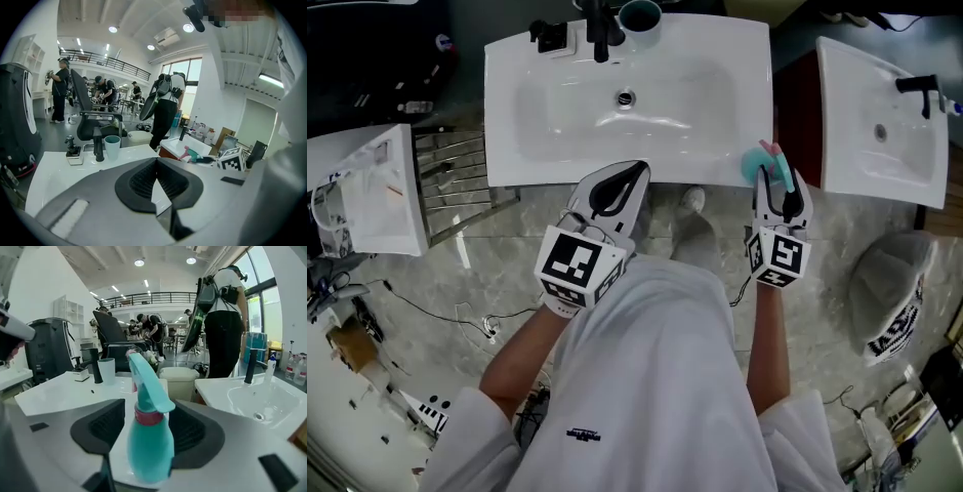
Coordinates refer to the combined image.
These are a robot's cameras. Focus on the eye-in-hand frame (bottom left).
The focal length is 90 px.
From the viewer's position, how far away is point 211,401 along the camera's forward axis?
0.313 metres

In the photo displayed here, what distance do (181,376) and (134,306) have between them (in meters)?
5.670

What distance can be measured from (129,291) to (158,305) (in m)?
2.174

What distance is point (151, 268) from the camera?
3535 mm

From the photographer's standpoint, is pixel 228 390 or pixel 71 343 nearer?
pixel 228 390

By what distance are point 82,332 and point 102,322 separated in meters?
2.507

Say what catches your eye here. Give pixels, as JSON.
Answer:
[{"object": "bottle", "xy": [150, 437]}]

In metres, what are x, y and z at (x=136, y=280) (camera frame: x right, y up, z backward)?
(-0.986, 5.224, -4.010)

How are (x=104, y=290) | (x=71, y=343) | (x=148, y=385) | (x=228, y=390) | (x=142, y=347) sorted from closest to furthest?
(x=148, y=385) < (x=228, y=390) < (x=142, y=347) < (x=71, y=343) < (x=104, y=290)

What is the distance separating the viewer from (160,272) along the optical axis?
3.724m

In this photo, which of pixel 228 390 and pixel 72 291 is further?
pixel 72 291

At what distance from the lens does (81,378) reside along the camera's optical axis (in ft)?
1.404

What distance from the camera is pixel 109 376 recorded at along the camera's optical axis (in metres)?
0.405

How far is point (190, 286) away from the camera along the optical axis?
415.5 cm

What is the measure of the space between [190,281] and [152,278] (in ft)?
7.614

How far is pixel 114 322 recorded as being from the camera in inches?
37.96

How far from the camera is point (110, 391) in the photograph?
38.2 centimetres

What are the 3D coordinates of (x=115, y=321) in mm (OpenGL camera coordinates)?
(-466, 567, -985)
